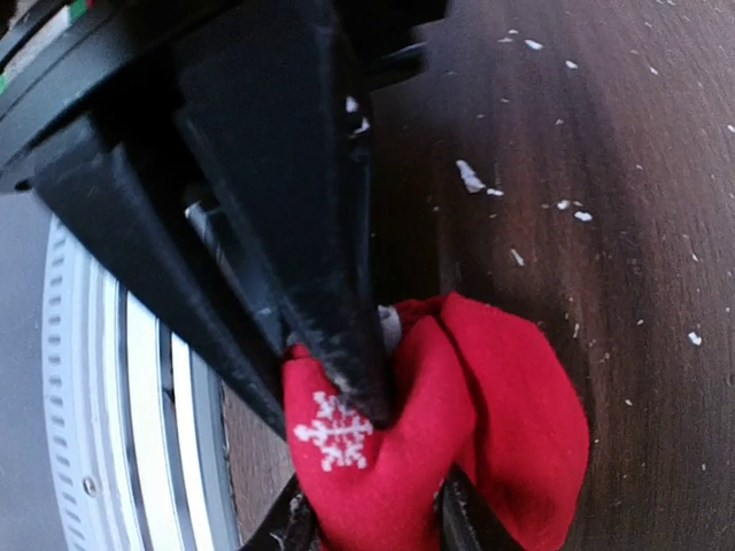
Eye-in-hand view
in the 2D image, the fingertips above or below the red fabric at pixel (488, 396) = below
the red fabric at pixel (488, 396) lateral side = right
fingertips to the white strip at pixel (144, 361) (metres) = 0.111
